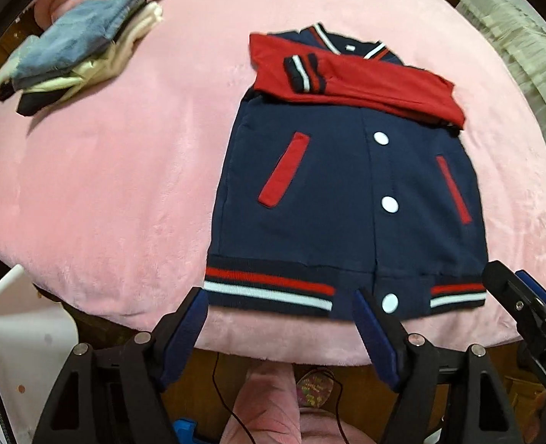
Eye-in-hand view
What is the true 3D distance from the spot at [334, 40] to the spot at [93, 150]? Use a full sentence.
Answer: In the real scene, the spot at [334, 40] and the spot at [93, 150] are separated by 38.9 centimeters, point to point.
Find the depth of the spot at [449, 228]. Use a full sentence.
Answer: The distance from the camera to the spot at [449, 228] is 19.2 centimeters.
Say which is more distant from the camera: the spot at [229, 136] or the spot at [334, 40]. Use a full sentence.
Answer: In this photo, of the spot at [229, 136] and the spot at [334, 40], the more distant one is the spot at [334, 40].
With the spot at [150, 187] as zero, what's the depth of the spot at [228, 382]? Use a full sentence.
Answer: Compared with the spot at [150, 187], the spot at [228, 382] is farther from the lens by 42.1 centimeters.
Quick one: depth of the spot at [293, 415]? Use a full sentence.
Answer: The camera depth at the spot at [293, 415] is 32.9 centimeters.
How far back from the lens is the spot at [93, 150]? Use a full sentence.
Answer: The spot at [93, 150] appears at a camera distance of 23.8 centimeters.
